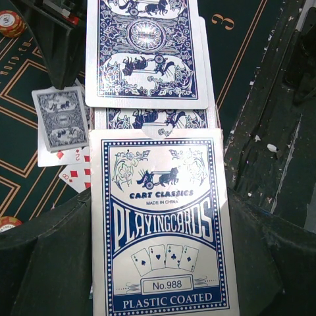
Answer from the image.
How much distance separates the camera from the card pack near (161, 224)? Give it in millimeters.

About 115 millimeters

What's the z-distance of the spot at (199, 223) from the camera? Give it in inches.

About 3.6 inches

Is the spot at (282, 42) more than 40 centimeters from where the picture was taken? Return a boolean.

True

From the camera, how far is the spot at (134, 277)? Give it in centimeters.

About 6.6 centimeters

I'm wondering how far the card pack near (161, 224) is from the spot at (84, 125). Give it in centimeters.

About 31.4 centimeters

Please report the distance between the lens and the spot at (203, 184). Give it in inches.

About 4.8 inches

